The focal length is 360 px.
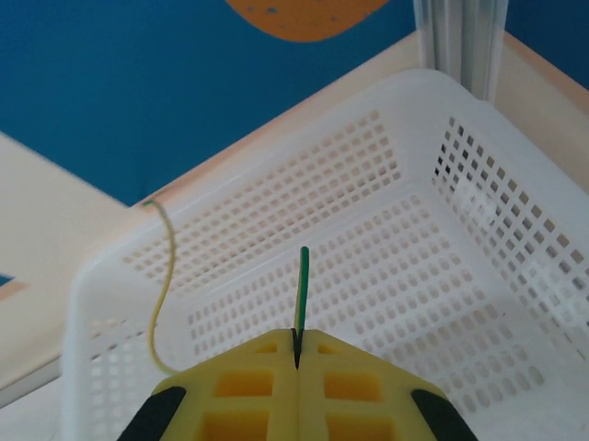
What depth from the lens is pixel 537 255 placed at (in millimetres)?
220

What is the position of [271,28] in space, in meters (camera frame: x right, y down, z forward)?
(-0.013, -0.114, 0.213)

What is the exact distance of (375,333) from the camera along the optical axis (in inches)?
11.45

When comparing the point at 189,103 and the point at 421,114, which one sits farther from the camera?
the point at 421,114

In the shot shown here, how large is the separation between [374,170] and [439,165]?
0.054 m

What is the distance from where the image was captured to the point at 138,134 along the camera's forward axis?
237mm

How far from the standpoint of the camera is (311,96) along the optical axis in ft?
0.864

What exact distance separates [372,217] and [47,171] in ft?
0.837

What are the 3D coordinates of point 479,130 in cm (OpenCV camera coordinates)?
(11.9, -5.8, 22.8)

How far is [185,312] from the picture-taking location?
368 millimetres

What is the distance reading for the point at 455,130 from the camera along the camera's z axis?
0.251 m

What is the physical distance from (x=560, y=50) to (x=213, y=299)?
1.083ft

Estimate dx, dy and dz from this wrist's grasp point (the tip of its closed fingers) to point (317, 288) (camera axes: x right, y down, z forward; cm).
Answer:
(2.1, 2.7, 23.2)

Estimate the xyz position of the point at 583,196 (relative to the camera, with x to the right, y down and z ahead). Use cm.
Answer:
(15.1, -1.3, 18.5)

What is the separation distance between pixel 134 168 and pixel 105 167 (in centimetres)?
1.9

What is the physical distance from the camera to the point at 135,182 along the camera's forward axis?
26.9cm

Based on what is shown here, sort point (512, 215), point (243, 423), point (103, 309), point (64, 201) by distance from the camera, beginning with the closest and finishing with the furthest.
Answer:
point (243, 423) < point (512, 215) < point (64, 201) < point (103, 309)

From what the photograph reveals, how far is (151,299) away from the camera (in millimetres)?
342

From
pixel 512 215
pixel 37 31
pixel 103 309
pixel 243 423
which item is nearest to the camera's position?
pixel 243 423

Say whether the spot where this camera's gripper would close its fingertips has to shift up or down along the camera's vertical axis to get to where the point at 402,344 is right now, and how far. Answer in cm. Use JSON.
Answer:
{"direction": "down", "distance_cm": 6.3}

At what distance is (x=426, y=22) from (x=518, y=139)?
9.7cm

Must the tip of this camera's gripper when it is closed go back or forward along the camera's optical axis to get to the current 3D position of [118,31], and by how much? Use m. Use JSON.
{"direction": "forward", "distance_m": 0.091}

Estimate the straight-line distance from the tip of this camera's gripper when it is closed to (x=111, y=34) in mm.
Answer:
185

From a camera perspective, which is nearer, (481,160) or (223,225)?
(481,160)

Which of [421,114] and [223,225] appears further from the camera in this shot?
[223,225]

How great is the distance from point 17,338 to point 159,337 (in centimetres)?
17.0

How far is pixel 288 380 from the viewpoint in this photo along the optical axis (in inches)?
2.64
